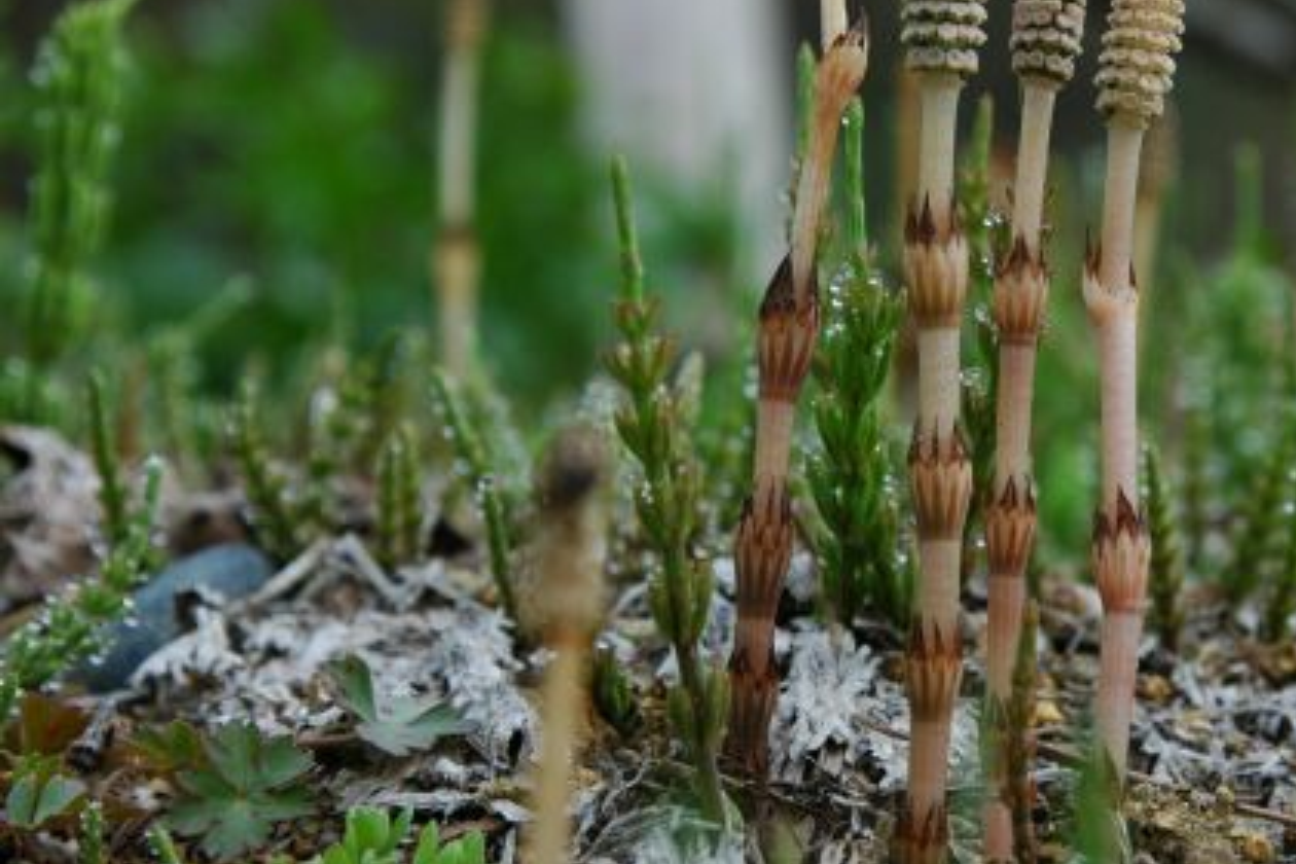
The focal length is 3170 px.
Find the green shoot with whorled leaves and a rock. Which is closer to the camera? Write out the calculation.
Green shoot with whorled leaves: at (668, 498), depth ~ 45.5 cm
Rock: at (165, 609), depth ~ 54.1 cm
Depths: 45.5 < 54.1
Closer: green shoot with whorled leaves
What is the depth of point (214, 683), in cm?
51.9
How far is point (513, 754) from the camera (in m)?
0.482
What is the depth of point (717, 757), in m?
0.466
